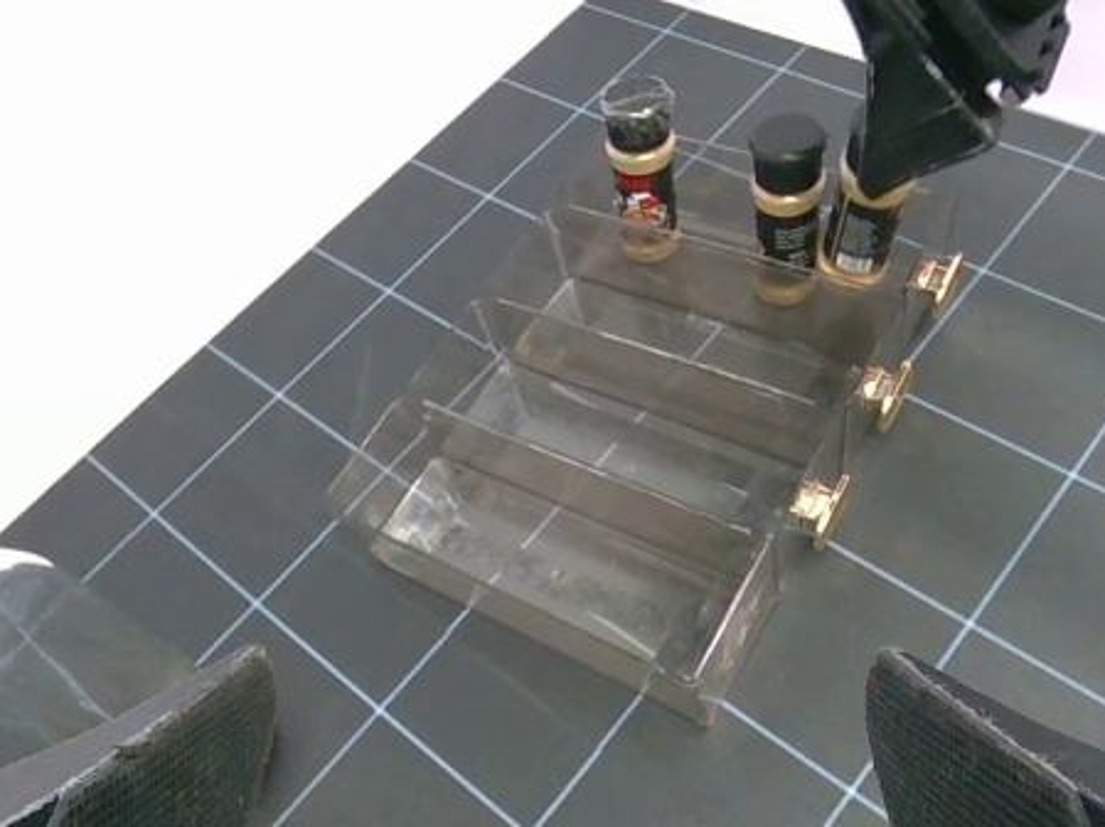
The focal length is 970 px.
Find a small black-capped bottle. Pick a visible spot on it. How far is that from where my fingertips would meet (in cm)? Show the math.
Where the fingertips would meet: at (568, 675), depth ≈ 14.9 cm
Small black-capped bottle: at (788, 146), depth ≈ 50.5 cm
Ahead = object depth − fingertip depth = 50.5 − 14.9 = 35.6 cm
Right of the fingertips ≈ 10.7 cm
Down from the fingertips ≈ -23.3 cm
Total distance = √(ahead² + right² + down²) = √(35.6² + 10.7² + (-23.3)²) = 43.9 cm
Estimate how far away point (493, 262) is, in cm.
65.7
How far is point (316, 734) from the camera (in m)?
0.508
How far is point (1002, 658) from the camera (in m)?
0.463
